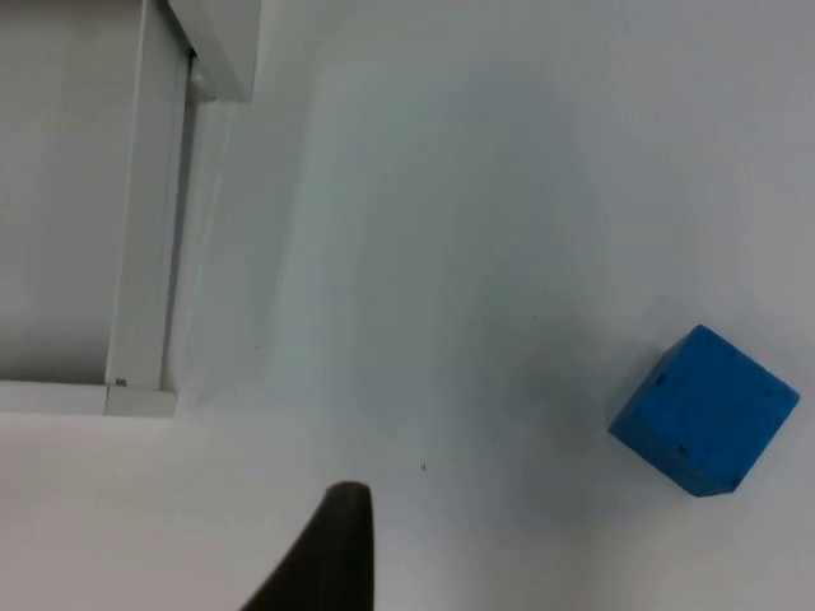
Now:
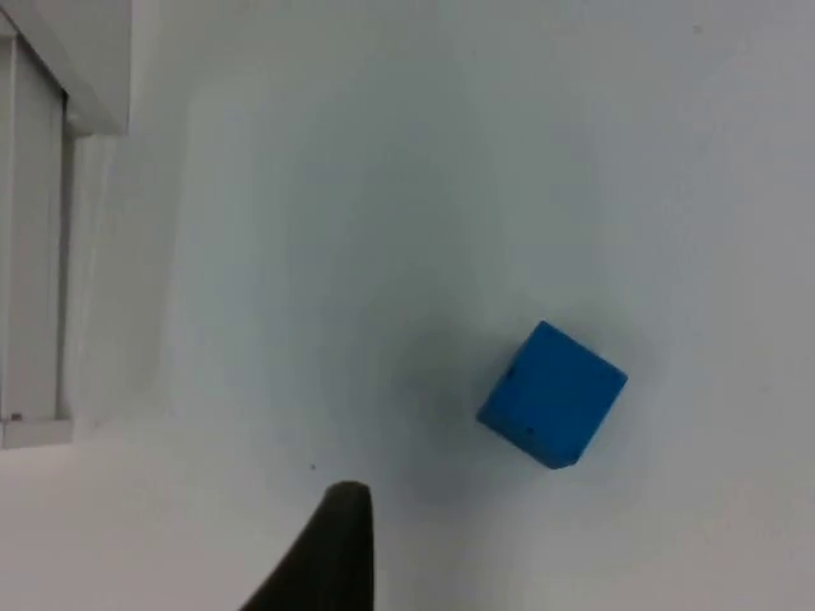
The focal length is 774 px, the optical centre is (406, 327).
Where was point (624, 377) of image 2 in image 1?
[796, 396]
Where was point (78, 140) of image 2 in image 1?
[201, 105]
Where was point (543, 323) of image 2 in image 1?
[700, 328]
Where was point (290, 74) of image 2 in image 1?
[425, 44]
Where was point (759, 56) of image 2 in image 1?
out of view
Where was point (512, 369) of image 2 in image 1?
[661, 377]
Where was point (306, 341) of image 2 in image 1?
[422, 330]
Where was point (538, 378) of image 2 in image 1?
[692, 389]
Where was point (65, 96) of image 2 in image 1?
[192, 55]
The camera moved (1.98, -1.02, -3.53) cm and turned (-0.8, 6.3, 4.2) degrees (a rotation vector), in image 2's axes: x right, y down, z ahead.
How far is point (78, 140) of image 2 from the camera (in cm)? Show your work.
In image 1: (201, 105)
Lens distortion: small
With the camera's turn undone = (201, 105) rotated by (0.8, -6.3, -4.2) degrees = (89, 104)
Shift in y = 104 - 140 = -36 px
Pixels from centre = 104 - 327 = -223 px
Depth = (focal length * move down - pixels from centre * move ahead) / shift = (774 * (-1.02) - (-223) * (-3.53)) / (-36) = (-789.48 - 787.19) / (-36) = -1576.67 / (-36) = 43.8 cm
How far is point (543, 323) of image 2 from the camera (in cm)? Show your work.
In image 1: (700, 328)
Lens distortion: small
With the camera's turn undone = (700, 328) rotated by (0.8, -6.3, -4.2) degrees = (605, 300)
Shift in x = 605 - 543 = 62 px
Pixels from centre = 605 - 406 = 199 px
Depth = (focal length * move right - pixels from centre * move ahead) / shift = (774 * 1.98 - 199 * (-3.53)) / 62 = (1532.52 - (-702.47)) / 62 = 2234.99 / 62 = 36.0 cm
